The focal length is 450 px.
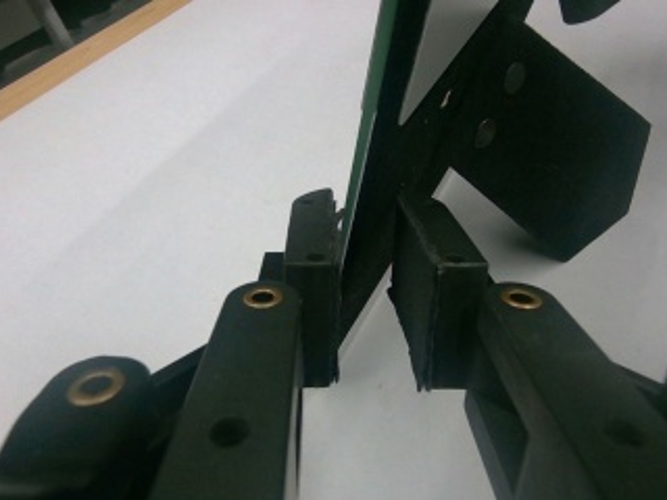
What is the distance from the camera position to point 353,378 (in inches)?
6.79

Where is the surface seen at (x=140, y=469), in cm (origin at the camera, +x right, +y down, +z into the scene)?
(-2.4, 2.8, 5.7)

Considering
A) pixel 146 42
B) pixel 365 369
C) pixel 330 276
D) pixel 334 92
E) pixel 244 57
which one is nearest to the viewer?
pixel 330 276

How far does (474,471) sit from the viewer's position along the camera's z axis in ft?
0.48

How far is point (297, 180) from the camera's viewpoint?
25.0cm

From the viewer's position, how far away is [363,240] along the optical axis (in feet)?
0.34

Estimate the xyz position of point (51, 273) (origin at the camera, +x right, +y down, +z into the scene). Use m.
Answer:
(-0.140, 0.012, 0.222)

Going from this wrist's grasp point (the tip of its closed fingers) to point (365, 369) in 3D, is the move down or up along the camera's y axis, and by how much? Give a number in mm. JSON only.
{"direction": "down", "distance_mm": 40}

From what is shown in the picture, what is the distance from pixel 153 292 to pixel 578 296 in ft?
0.61

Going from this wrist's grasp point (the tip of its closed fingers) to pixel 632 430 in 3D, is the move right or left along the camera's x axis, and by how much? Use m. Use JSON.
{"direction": "right", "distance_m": 0.023}

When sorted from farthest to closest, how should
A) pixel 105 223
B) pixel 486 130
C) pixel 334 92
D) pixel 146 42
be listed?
pixel 146 42
pixel 334 92
pixel 105 223
pixel 486 130

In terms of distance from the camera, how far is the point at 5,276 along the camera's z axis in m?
0.22

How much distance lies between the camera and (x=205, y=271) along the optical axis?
0.21 meters

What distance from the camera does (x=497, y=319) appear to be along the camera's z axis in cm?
7.2

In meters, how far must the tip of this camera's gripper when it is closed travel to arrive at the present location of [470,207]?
0.13

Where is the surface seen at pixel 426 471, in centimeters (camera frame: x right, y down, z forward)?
(3.1, 7.4, 14.9)

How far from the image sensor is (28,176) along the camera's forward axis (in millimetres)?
277

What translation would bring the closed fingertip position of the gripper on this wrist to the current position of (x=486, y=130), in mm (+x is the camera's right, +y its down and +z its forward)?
(41, -47, 39)

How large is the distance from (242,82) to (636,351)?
0.944ft

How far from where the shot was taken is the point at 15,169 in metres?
0.28

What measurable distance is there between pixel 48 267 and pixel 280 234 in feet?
0.39

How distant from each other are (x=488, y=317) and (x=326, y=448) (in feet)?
0.34

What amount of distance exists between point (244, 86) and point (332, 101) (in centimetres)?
6.9

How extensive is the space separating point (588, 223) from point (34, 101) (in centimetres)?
37.8

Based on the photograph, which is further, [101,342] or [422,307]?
[101,342]

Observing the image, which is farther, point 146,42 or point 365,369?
point 146,42
